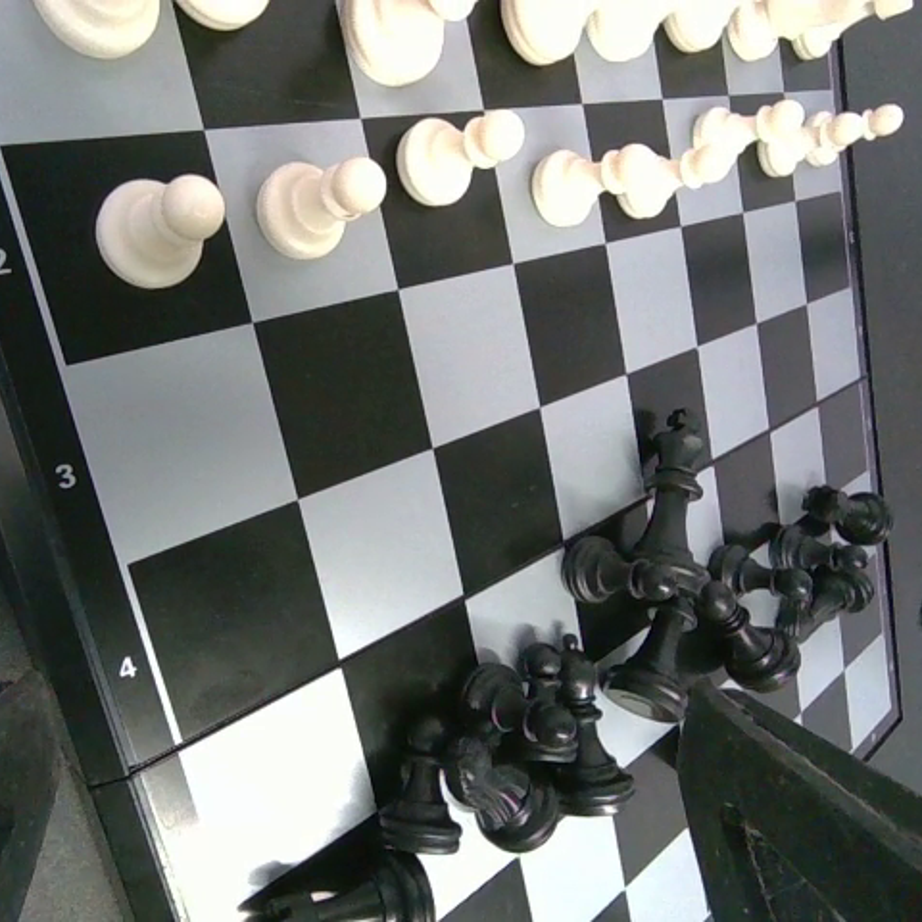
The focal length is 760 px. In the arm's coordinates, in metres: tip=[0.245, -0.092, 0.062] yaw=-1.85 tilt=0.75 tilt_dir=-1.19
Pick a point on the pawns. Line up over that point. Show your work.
Pawns: pixel (156, 227)
Spot straight below the gripper: (233, 656)
Gap right in the image ≈ -0.019 m
Gap up in the image ≈ 0.065 m
Image right, in the arm's axes = (cos(yaw), sin(yaw)) = (cos(-1.85), sin(-1.85)) = (-0.276, -0.961)
Image up, in the arm's axes = (-sin(yaw), cos(yaw)) = (0.961, -0.276)
Move = gap right * image right + gap up * image up = -0.019 * (-0.276, -0.961) + 0.065 * (0.961, -0.276) = (0.068, 0.000) m
Target = tip + move = (0.245, -0.092) + (0.068, 0.000) = (0.313, -0.092) m
Distance to move = sqrt(0.068^2 + 0.000^2) = 0.068 m
Lined up already (within 0.02 m)? 0.068 >= 0.02, so no
